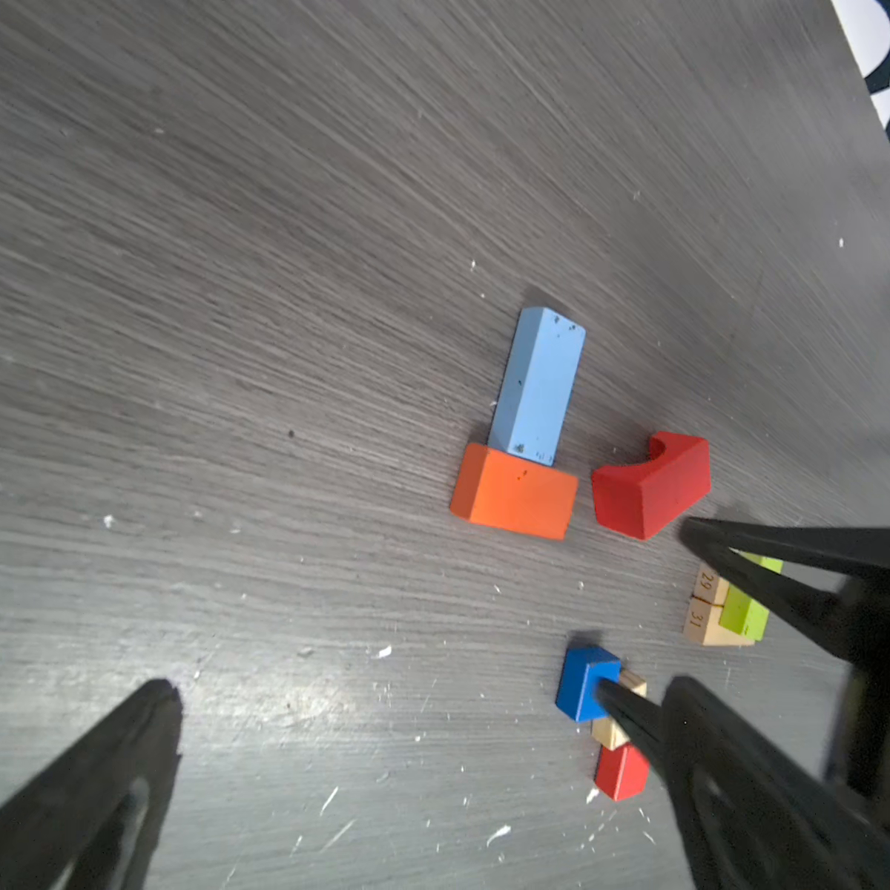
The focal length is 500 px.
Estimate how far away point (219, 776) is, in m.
0.17
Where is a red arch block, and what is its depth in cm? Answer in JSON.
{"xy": [651, 490], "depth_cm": 24.4}
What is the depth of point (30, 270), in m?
0.13
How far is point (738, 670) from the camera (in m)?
0.39
